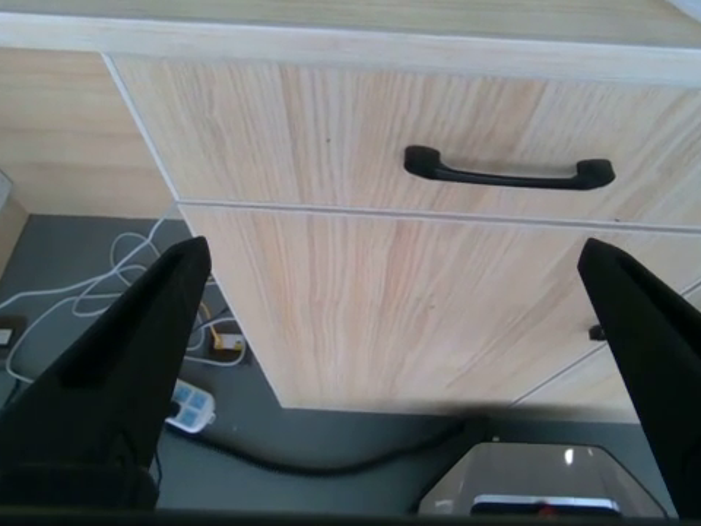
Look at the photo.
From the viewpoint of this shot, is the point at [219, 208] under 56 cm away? yes
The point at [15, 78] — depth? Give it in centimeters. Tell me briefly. Approximately 91.5 cm.
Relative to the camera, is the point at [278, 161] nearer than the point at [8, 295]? yes
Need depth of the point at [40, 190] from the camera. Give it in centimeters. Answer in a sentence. It's about 122.5 cm away.
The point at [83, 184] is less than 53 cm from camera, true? no
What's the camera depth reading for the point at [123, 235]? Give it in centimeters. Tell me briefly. Close to 130.8 cm.
